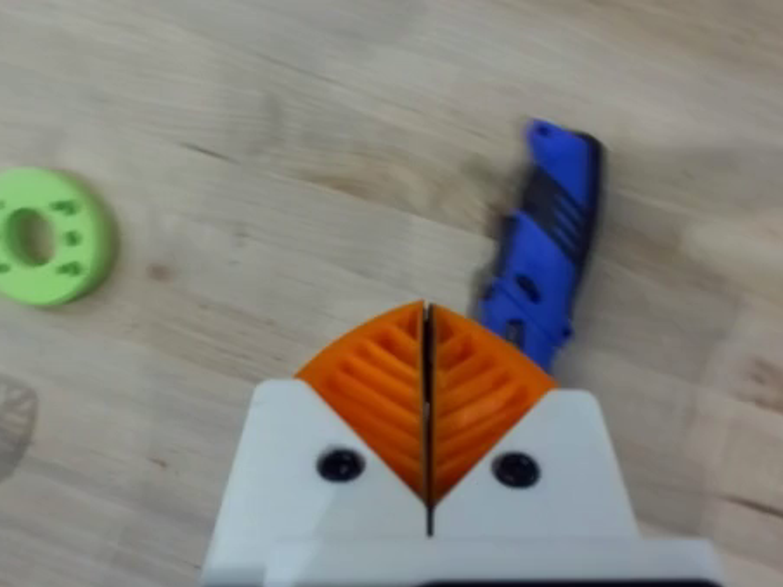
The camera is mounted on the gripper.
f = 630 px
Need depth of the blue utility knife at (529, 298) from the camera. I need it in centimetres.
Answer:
34.7
